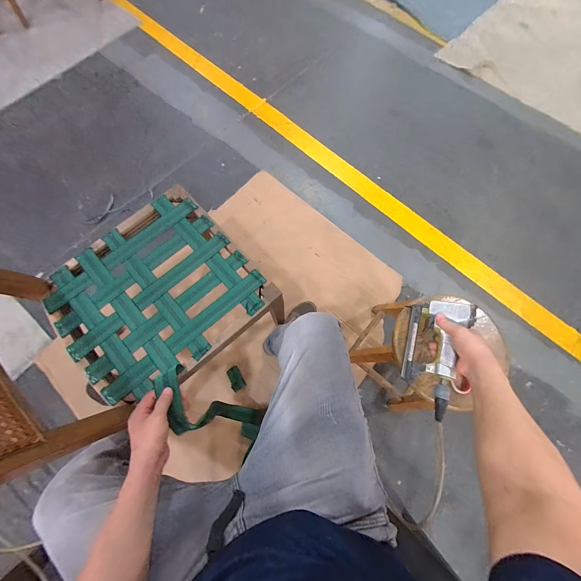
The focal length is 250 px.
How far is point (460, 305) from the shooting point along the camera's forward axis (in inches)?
21.92

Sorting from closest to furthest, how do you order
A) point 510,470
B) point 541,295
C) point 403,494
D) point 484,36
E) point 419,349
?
point 510,470 → point 419,349 → point 403,494 → point 541,295 → point 484,36

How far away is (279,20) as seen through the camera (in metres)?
1.660

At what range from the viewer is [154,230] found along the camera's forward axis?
687mm

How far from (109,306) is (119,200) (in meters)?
0.894

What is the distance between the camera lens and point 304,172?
131.0 centimetres

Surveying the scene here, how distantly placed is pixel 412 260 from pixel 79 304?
1.259 metres

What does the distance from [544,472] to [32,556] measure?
4.232 ft

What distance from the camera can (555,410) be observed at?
0.994 m

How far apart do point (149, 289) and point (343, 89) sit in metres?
1.626

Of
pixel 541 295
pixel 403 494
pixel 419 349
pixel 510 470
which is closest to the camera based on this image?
pixel 510 470

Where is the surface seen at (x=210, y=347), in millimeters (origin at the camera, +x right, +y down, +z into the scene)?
(-190, 136, 595)

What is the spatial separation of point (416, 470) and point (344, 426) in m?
0.748

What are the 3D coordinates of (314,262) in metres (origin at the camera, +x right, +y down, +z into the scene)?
(0.110, -0.128, 1.136)

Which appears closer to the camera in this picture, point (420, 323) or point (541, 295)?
point (420, 323)

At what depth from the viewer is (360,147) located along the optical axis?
4.581 feet

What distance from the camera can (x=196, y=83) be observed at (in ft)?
4.763

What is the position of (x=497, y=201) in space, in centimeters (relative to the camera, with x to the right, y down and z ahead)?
(102.0, -44.0, 123.9)

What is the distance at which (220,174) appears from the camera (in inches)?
50.44

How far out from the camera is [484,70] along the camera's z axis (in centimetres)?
150.0

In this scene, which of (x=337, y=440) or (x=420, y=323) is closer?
(x=337, y=440)

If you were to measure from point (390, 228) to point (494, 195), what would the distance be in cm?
56.1

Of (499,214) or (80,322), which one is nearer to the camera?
(80,322)
